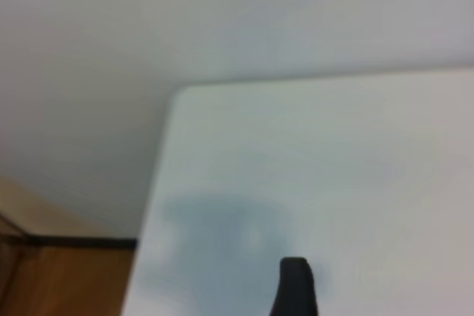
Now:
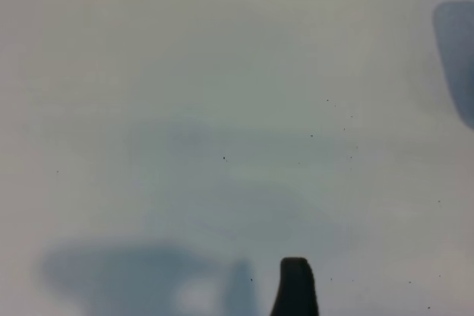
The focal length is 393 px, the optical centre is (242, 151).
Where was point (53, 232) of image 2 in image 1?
out of view
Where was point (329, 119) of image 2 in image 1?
[422, 265]
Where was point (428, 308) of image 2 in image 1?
out of view
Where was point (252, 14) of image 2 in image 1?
[337, 149]
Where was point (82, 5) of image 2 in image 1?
[198, 165]
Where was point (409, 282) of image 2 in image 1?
out of view
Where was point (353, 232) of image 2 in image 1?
out of view
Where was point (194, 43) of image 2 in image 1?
[292, 191]
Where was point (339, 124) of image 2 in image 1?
[432, 270]
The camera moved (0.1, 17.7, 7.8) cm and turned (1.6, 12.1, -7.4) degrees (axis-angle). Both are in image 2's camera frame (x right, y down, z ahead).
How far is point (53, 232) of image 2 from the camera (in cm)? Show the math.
Same point in image 1: out of view, so can't triangulate
Estimated depth ≈ 28.4 cm
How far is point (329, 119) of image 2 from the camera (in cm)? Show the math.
Same point in image 1: (422, 265)
Lens distortion: small
Without the rotation = (422, 265) rotated by (-1.6, -12.1, 7.4) degrees = (315, 285)
Shift in y = 285 - 119 = 166 px
Pixels from centre = 285 - 151 = 134 px
Depth = (focal length * move down - pixels from centre * move ahead) / shift = (393 * 17.7 - 134 * 7.8) / 166 = (6956.1 - 1045.2) / 166 = 5910.9 / 166 = 35.6 cm
